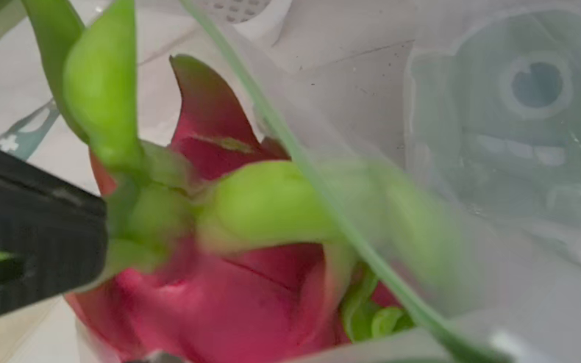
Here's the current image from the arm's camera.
[request] Checking: how far is the surface at (568, 178) from my camera right now?
[reply] 384 millimeters
[request] Compare the depth of the surface at (540, 53) and the surface at (17, 211); which is closer to the camera?
[reply] The surface at (17, 211)
[request] What is the direct line distance between the surface at (17, 211) and the surface at (551, 187)?
[reply] 366 millimeters
[request] In the actual world, the surface at (403, 54) is how far from the surface at (383, 6)?
[reply] 43 millimeters
[request] What's the range from the camera to the surface at (379, 29)?
[reply] 426 millimeters
[request] Range to the surface at (403, 54)?
[reply] 418 millimeters
[request] Distance of the surface at (551, 187) from the lens?
[reply] 385 millimeters
[request] Estimate the true distance between the surface at (540, 53) and the surface at (568, 178).
[reply] 83 millimeters
